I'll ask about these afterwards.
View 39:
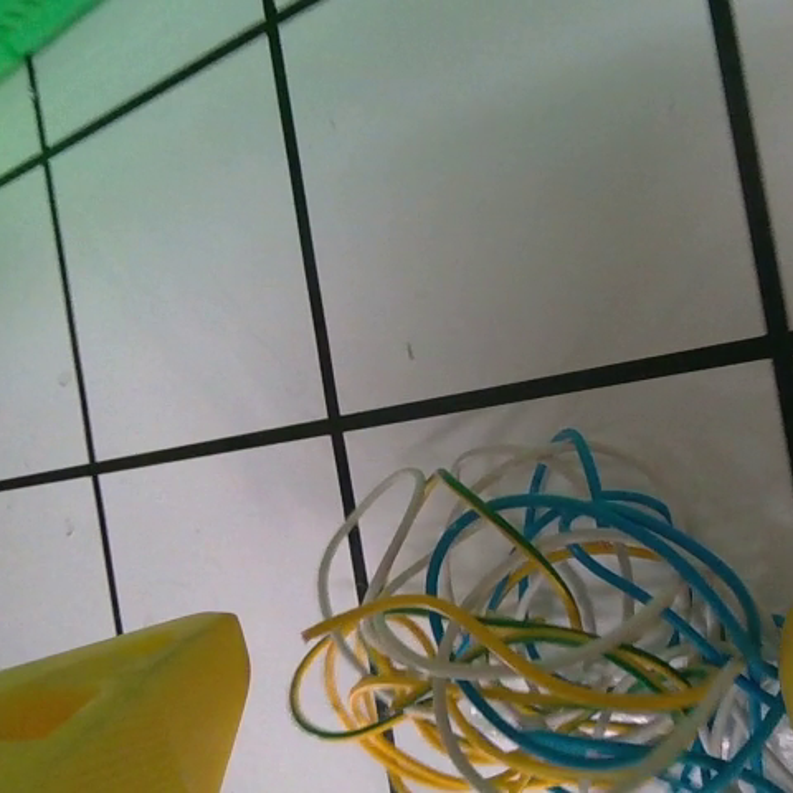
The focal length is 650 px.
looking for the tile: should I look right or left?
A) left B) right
B
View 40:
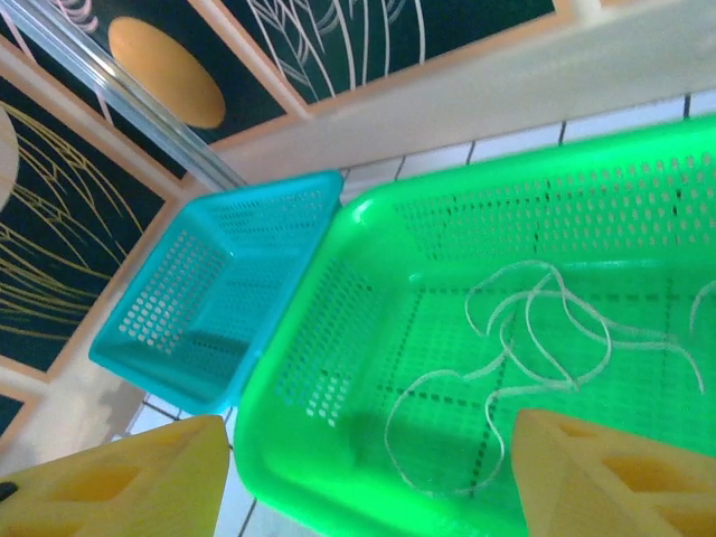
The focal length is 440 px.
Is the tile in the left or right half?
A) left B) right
B
